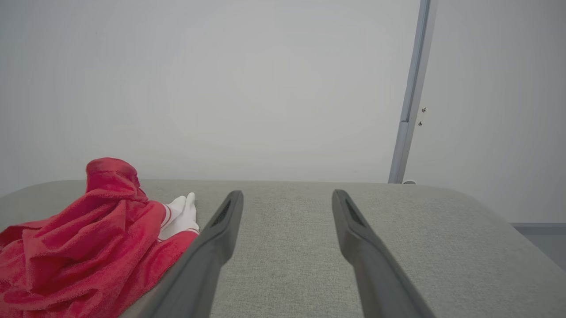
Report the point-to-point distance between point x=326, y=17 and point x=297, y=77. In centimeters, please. Approximately 14 cm.
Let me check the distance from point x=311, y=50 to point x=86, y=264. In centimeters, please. They're about 53 cm apart.
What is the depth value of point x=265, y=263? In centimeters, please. About 27 cm.
